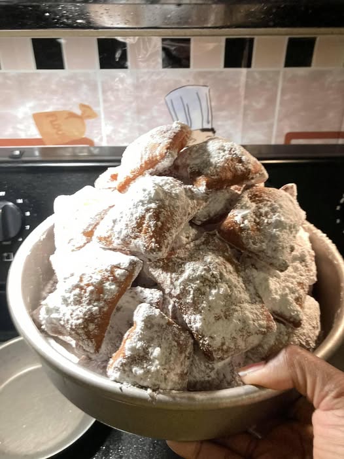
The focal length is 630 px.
Would you say the pile of beignets sits under 100 cm away from the camera?
[A] No
[B] Yes
Answer:
B
Say the depth of the fried dough square @ (213, 297).
[A] 79.3 cm
[B] 41.6 cm
[C] 21.8 cm
Answer:
B
Could you estimate how far point (316, 173) is from the camera?
[A] 36.0 cm
[B] 58.4 cm
[C] 22.2 cm
Answer:
B
Estimate the distance from the camera to point (342, 82).
[A] 61.1 cm
[B] 30.9 cm
Answer:
A
Find the distance between point (65, 291) and the camera.
[A] 90.9 cm
[B] 42.6 cm
[C] 193.6 cm
Answer:
B
